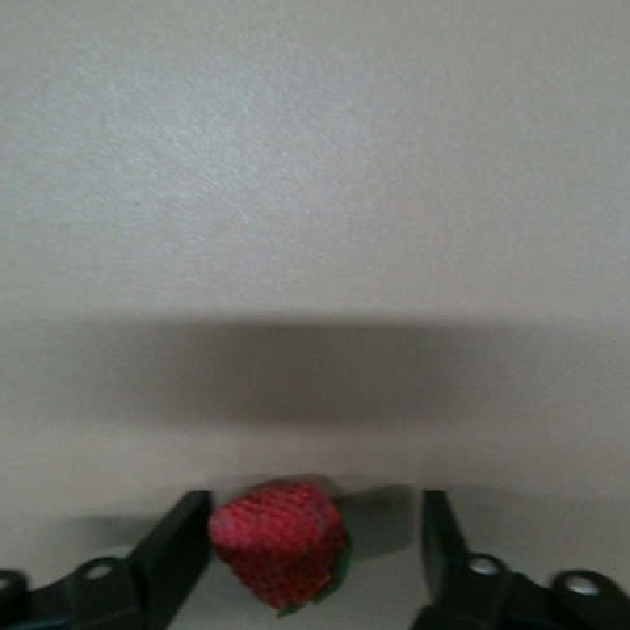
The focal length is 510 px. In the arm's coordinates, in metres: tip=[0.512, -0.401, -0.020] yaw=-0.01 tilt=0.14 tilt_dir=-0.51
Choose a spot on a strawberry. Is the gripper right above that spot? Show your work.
Strawberry: at (282, 538)
Going straight down, the gripper lands at: (314, 513)
Gap right in the picture: about -0.009 m
Gap up in the picture: about 0.012 m, ignoring height (the point only appears below the landing spot because of the viewpoint)
Picture right, in the arm's axes = (cos(yaw), sin(yaw)) = (cos(-0.01), sin(-0.01)) = (1.000, -0.010)
Picture up, in the arm's axes = (-sin(yaw), cos(yaw)) = (0.010, 1.000)
Move = gap right * picture right + gap up * picture up = -0.009 * (1.000, -0.010) + 0.012 * (0.010, 1.000) = (-0.009, 0.012) m
New position = tip + move = (0.512, -0.401) + (-0.009, 0.012) = (0.503, -0.389) m
Length of the move = sqrt((-0.009)^2 + 0.012^2) = 0.015 m
Lined up (within 0.02 m)? 0.015 < 0.02, so yes
